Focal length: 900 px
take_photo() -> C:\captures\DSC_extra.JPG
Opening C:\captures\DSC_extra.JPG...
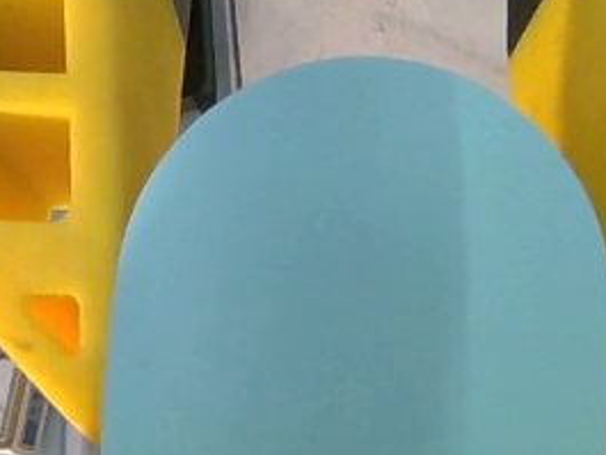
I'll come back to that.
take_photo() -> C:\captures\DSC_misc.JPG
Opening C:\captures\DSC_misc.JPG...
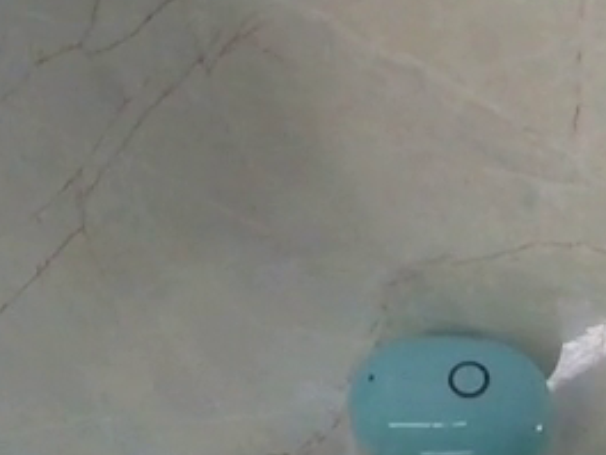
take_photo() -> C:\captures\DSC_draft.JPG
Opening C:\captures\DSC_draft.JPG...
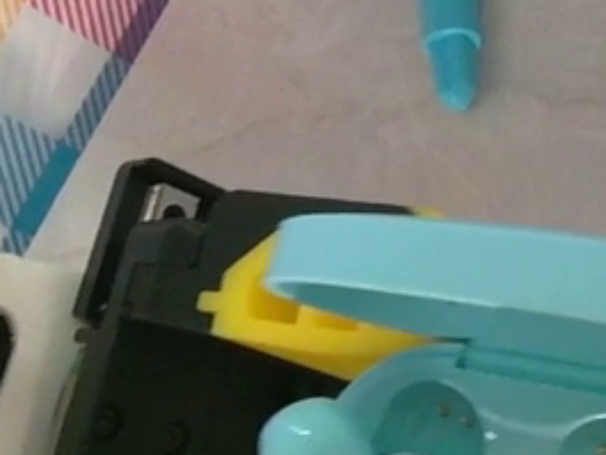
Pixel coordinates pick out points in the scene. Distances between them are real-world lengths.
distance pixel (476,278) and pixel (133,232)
Pixel (133,232) lies at a distance from pixel (476,278) of about 9.1 cm.
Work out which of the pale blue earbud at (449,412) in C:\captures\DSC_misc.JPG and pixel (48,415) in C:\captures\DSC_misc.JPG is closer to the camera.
Looking at the pale blue earbud at (449,412) in C:\captures\DSC_misc.JPG and pixel (48,415) in C:\captures\DSC_misc.JPG, the camera sits closer to the pale blue earbud at (449,412) in C:\captures\DSC_misc.JPG.
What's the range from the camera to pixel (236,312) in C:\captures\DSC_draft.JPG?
The distance from the camera to pixel (236,312) in C:\captures\DSC_draft.JPG is 14.0 cm.
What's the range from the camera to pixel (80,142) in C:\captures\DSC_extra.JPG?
The z-distance from the camera to pixel (80,142) in C:\captures\DSC_extra.JPG is 8.1 cm.
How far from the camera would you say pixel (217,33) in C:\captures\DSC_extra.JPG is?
Seen from the camera, pixel (217,33) in C:\captures\DSC_extra.JPG lies at a depth of 44.2 cm.
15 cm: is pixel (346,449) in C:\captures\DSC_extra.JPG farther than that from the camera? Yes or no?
no
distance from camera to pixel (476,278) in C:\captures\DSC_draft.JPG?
Pixel (476,278) in C:\captures\DSC_draft.JPG appears at a camera distance of 9.1 cm.
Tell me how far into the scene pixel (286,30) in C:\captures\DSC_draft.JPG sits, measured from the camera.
Pixel (286,30) in C:\captures\DSC_draft.JPG is at a depth of 60.2 cm.
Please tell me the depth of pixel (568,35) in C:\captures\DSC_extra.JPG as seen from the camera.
Pixel (568,35) in C:\captures\DSC_extra.JPG sits 9.8 cm from the camera.
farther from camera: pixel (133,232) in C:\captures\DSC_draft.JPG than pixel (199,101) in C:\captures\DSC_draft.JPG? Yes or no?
no
